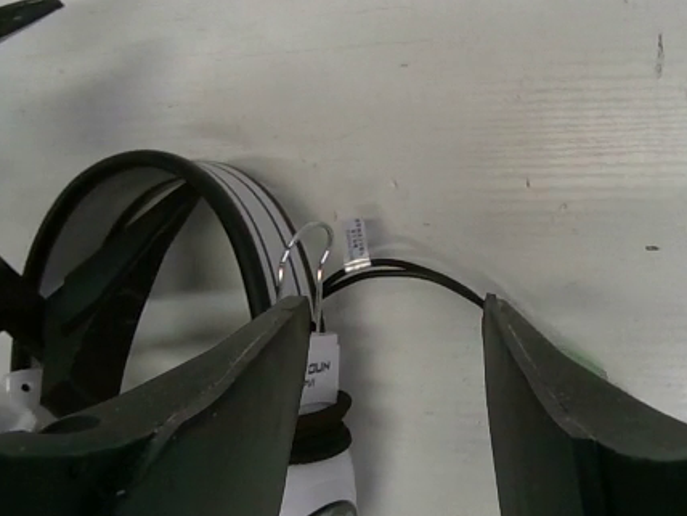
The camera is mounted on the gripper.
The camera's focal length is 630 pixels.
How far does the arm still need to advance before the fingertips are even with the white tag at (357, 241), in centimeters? 8.9cm
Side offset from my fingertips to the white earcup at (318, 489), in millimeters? left by 30mm
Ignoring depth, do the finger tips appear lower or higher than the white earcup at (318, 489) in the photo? higher
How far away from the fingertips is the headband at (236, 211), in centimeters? 10.3cm
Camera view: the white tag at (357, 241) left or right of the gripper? left
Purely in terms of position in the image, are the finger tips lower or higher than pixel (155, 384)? higher
